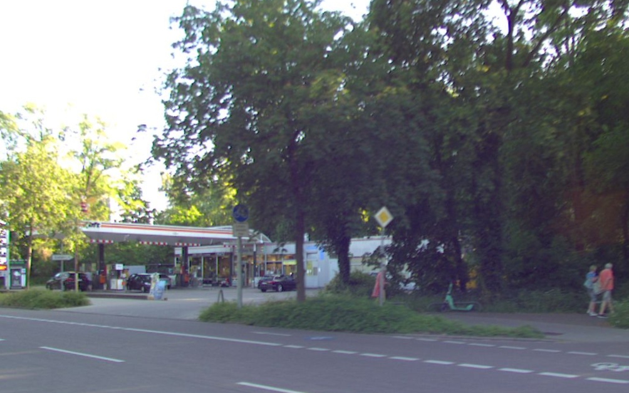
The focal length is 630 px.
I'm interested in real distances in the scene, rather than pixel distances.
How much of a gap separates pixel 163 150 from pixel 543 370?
10.5 m

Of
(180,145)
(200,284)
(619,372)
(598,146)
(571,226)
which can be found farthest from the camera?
(200,284)

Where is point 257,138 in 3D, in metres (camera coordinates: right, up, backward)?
(-1.56, 1.56, -17.88)

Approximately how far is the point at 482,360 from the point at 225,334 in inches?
280

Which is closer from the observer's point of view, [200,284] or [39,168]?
[39,168]

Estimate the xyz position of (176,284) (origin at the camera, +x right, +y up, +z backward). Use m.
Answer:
(-12.65, -7.92, -57.73)

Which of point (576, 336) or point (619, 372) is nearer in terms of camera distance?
point (619, 372)

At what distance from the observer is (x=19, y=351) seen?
11567 millimetres

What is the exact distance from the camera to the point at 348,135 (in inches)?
658

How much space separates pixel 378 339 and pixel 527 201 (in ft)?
71.8

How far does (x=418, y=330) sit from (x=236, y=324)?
240 inches

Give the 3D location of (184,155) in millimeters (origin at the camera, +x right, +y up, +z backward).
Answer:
(-3314, 995, -16339)

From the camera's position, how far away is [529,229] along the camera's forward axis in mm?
30501

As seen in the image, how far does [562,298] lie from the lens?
21726mm

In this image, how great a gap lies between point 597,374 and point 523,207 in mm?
24876

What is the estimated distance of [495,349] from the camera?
38.8 feet

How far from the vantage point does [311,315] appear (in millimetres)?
16635

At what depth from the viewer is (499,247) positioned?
2291 cm

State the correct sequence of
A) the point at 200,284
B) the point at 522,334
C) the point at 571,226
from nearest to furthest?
the point at 522,334 < the point at 571,226 < the point at 200,284

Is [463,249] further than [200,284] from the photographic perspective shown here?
No

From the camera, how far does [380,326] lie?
14921 mm

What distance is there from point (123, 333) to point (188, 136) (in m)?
5.01

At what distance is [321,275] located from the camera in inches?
2147
